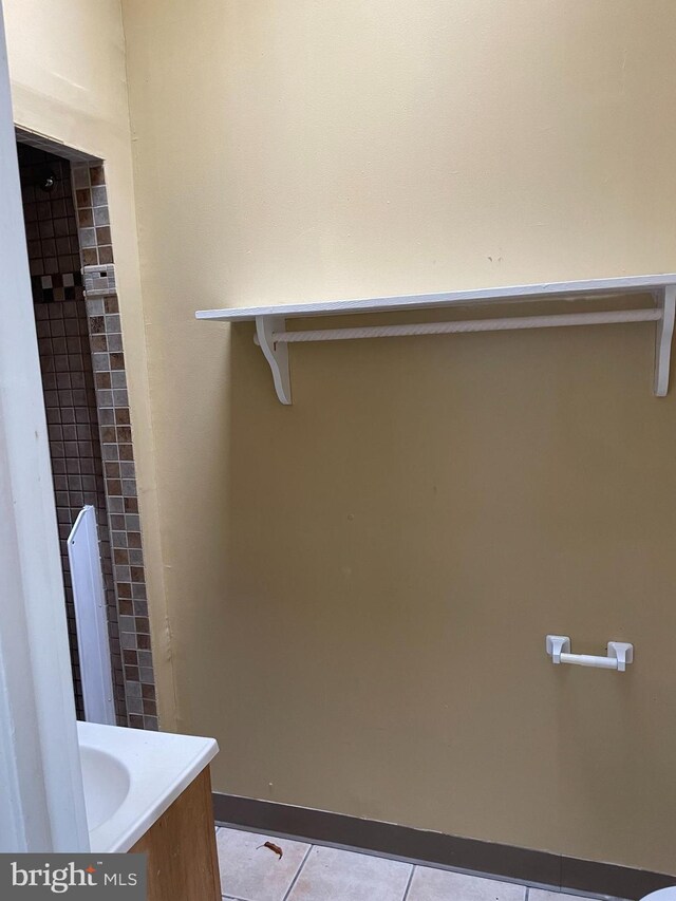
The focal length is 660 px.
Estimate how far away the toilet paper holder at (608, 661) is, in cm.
154.2
